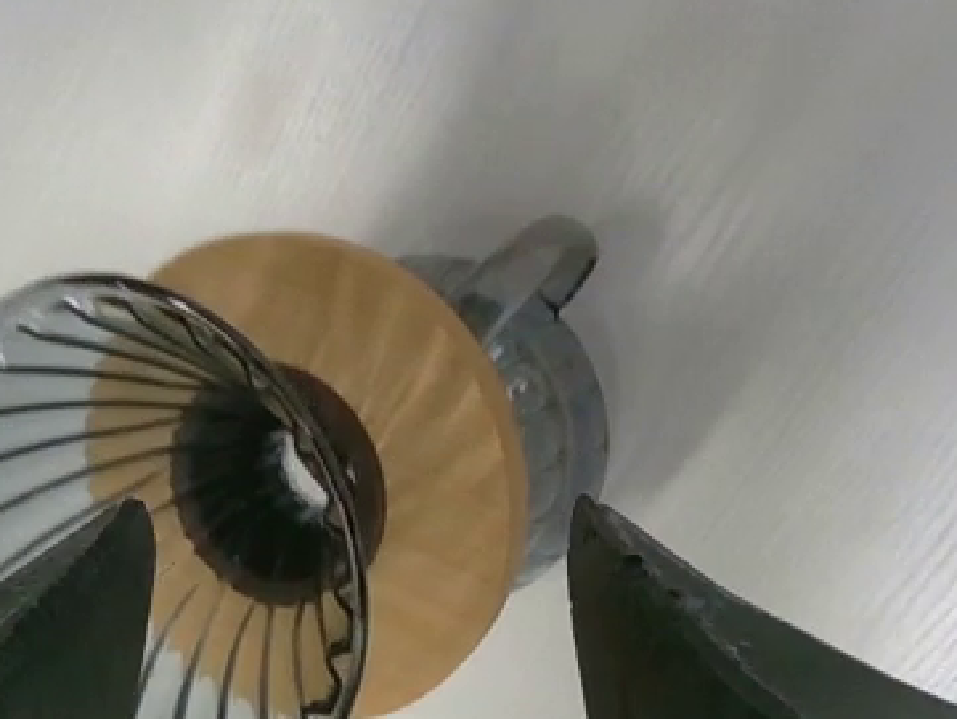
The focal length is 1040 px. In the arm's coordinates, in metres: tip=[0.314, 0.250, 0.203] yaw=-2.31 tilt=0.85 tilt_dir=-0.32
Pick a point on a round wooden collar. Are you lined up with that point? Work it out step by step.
Round wooden collar: pixel (324, 306)
Going straight down, the gripper lands at: (531, 433)
Gap right in the picture ≈ -0.048 m
Gap up in the picture ≈ 0.027 m
Picture right, in the arm's axes = (cos(yaw), sin(yaw)) = (cos(-2.31), sin(-2.31)) = (-0.674, -0.739)
Picture up, in the arm's axes = (-sin(yaw), cos(yaw)) = (0.739, -0.674)
Move = gap right · picture right + gap up · picture up = -0.048 · (-0.674, -0.739) + 0.027 · (0.739, -0.674) = (0.052, 0.017) m
New position = tip + move = (0.314, 0.250) + (0.052, 0.017) = (0.366, 0.267) m
Distance to move = √(0.052² + 0.017²) = 0.055 m
Lined up (within 0.02 m)? 0.055 ≥ 0.02, so no
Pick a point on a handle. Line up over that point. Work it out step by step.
Handle: pixel (555, 266)
Going straight down, the gripper lands at: (531, 433)
Gap right in the picture ≈ -0.016 m (measured in the arm's xy plane; from this camera angle, the point appears right of the landing spot)
Gap up in the picture ≈ 0.035 m
Picture right, in the arm's axes = (cos(yaw), sin(yaw)) = (cos(-2.31), sin(-2.31)) = (-0.674, -0.739)
Picture up, in the arm's axes = (-sin(yaw), cos(yaw)) = (0.739, -0.674)
Move = gap right · picture right + gap up · picture up = -0.016 · (-0.674, -0.739) + 0.035 · (0.739, -0.674) = (0.037, -0.012) m
New position = tip + move = (0.314, 0.250) + (0.037, -0.012) = (0.351, 0.238) m
Distance to move = √(0.037² + (-0.012)²) = 0.039 m
Lined up before moving (within 0.02 m)? 0.039 ≥ 0.02, so no
